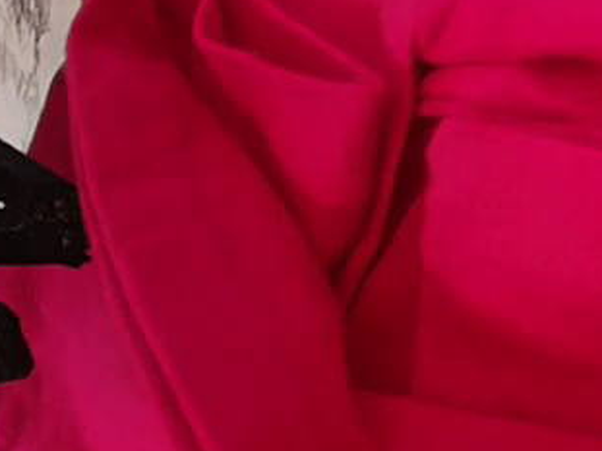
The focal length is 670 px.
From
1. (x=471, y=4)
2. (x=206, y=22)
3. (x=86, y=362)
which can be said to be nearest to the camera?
(x=471, y=4)

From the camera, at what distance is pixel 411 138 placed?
4.55 inches

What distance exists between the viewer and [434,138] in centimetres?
10.8

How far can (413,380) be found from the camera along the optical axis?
0.357 ft

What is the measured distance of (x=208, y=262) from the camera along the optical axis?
107mm

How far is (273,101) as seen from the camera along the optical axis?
0.386 feet

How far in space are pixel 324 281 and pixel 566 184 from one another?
46mm

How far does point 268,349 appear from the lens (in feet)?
0.322

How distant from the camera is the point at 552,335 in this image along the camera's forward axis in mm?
93

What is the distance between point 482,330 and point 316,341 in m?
0.026

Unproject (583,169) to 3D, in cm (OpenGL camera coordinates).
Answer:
(3.8, 0.8, -8.5)

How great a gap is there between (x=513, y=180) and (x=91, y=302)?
0.119 m

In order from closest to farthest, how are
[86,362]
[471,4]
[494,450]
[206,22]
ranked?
1. [494,450]
2. [471,4]
3. [206,22]
4. [86,362]

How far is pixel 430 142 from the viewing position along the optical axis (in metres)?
0.110

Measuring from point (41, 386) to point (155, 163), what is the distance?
0.306 ft

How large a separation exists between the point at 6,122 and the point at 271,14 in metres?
0.172

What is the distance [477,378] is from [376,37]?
65mm

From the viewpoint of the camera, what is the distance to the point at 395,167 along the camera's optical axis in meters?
0.115

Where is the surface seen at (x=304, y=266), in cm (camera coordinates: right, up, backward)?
(0.1, -0.7, -11.4)

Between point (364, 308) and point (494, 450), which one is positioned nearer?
point (494, 450)

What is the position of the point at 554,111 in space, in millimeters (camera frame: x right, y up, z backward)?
(39, 18, -97)

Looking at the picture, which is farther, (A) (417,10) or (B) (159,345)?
(A) (417,10)

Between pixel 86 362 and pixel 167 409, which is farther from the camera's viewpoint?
pixel 86 362
